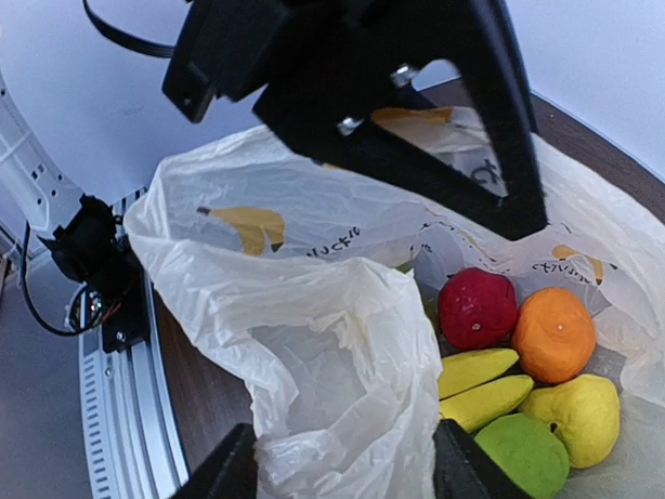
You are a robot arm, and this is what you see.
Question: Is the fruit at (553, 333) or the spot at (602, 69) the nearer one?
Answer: Looks like the fruit at (553, 333).

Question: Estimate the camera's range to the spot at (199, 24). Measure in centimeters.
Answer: About 6.3 cm from the camera.

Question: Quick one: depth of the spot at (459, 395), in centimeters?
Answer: About 25.6 cm.

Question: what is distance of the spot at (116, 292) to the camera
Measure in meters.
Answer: It's roughly 0.415 m from the lens.

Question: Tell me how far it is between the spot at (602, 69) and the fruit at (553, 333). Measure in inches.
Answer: My estimate is 18.1 in.

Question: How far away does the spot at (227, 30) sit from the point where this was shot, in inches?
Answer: 2.4 in from the camera.

